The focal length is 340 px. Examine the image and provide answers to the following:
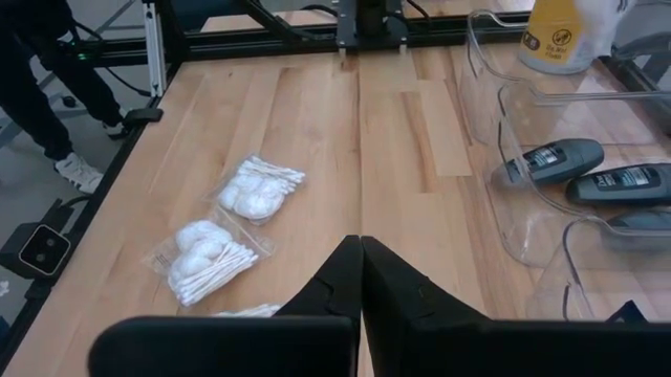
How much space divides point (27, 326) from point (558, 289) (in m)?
0.516

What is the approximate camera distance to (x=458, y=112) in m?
0.486

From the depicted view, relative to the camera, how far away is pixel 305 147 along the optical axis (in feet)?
1.530

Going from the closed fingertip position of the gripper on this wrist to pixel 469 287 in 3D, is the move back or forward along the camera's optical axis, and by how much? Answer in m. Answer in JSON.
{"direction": "forward", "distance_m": 0.216}

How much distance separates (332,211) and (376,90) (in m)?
0.240

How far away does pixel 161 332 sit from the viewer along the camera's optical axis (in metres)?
0.034

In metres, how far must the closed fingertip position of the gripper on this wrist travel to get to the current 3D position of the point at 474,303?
0.255

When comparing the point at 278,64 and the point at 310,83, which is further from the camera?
the point at 278,64

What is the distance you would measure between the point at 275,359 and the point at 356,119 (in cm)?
47.6

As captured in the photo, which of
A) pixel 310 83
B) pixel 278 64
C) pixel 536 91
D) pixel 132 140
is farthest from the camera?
pixel 278 64

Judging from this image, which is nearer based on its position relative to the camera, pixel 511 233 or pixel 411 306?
pixel 411 306

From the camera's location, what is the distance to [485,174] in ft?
1.348

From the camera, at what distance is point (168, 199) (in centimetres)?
42.6

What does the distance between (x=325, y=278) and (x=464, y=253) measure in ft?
1.014

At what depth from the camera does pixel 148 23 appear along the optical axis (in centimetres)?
56.9

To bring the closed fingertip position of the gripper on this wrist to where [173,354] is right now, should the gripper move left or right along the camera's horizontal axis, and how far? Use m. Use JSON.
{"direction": "left", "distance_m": 0.027}

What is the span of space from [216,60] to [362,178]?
405 mm

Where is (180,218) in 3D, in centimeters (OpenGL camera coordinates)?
(-18.3, -3.3, -40.6)

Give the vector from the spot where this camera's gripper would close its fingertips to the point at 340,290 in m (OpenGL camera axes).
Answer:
(-0.009, -0.002, 0.041)

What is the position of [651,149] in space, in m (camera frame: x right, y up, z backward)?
(0.391, 0.051, -0.412)

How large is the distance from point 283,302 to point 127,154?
33.4cm

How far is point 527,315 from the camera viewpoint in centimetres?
30.4

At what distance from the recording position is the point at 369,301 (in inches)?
3.36

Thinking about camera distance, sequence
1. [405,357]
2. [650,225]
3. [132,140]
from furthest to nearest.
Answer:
[132,140]
[650,225]
[405,357]

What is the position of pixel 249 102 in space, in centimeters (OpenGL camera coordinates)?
(-13.5, 14.2, -54.3)

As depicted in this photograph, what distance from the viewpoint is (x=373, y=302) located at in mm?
82

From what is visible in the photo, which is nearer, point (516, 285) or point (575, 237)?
point (516, 285)
